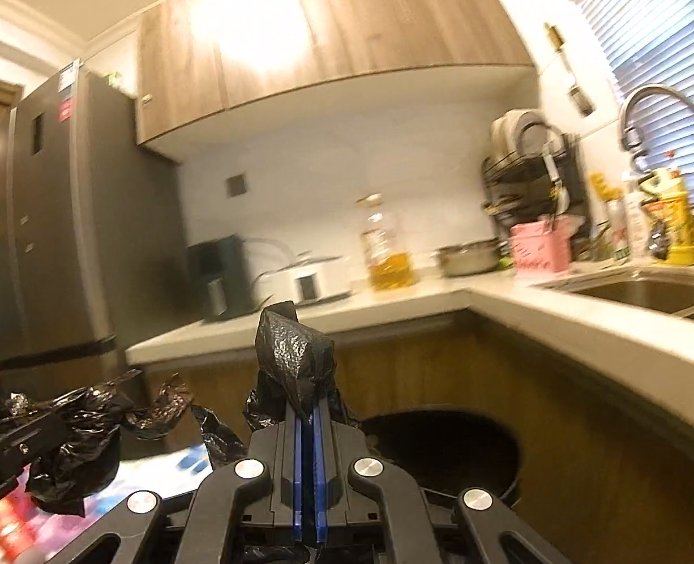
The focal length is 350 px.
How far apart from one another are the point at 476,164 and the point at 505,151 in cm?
29.6

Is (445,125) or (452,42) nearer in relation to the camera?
(452,42)

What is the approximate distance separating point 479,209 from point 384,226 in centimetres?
49.4

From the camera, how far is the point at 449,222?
1394 mm

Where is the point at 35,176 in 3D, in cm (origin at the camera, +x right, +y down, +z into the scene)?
(-96.0, -37.3, 74.3)

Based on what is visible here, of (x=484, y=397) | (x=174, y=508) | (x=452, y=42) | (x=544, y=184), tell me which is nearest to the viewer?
(x=174, y=508)

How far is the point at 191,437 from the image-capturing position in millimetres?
921

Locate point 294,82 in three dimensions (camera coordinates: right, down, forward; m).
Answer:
(-0.157, -0.678, 1.040)

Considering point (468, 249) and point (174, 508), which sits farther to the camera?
point (468, 249)

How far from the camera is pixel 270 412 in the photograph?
0.119 metres

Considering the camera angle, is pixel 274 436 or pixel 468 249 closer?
pixel 274 436

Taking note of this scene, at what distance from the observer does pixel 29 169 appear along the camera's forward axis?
74.2 cm

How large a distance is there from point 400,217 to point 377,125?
409 mm

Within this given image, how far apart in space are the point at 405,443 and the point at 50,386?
3.575ft

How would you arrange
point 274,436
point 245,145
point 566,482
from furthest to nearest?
point 245,145
point 566,482
point 274,436

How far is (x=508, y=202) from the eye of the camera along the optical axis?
1251mm

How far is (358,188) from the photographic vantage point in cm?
140.2

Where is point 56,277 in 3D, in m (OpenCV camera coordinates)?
(-0.834, -0.037, 0.758)

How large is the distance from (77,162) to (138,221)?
1.127 ft

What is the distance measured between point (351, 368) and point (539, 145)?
95.5 centimetres

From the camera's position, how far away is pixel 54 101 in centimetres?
72.6

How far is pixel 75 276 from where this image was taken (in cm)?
75.7

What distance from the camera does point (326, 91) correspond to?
1104mm
